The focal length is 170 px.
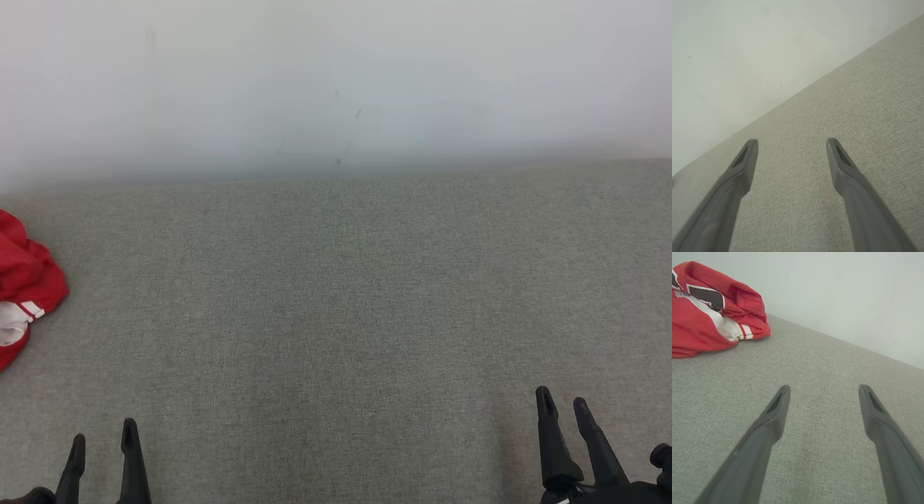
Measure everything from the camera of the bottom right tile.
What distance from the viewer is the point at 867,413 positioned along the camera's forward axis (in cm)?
8.2

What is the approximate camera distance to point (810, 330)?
427 mm

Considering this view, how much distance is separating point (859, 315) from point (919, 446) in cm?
46.4

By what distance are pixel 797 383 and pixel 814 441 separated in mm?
89

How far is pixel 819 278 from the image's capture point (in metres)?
0.523

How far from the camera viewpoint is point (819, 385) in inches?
10.07

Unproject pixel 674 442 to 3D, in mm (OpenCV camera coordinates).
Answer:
(-115, 60, 166)

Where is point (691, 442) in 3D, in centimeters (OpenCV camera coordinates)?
(-10.0, 6.2, 16.8)

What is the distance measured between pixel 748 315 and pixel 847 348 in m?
0.226

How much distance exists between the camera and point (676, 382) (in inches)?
8.42

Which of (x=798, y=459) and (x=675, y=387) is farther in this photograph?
(x=675, y=387)

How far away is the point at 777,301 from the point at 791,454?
538mm

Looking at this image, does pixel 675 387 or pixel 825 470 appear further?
pixel 675 387

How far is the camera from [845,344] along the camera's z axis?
412 mm

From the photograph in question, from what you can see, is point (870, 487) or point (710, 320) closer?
point (870, 487)

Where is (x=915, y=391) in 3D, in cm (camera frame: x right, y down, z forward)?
(23.7, 2.6, 30.6)

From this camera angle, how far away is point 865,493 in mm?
156

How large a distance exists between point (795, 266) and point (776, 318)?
211 mm

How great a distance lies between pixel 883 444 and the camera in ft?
0.217

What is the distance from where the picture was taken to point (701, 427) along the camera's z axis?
18.0 centimetres

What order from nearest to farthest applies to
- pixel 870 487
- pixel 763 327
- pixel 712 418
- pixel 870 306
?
pixel 870 487 < pixel 712 418 < pixel 763 327 < pixel 870 306

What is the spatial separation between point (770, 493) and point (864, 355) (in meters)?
0.336

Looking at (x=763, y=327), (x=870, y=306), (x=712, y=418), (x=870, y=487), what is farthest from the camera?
(x=870, y=306)
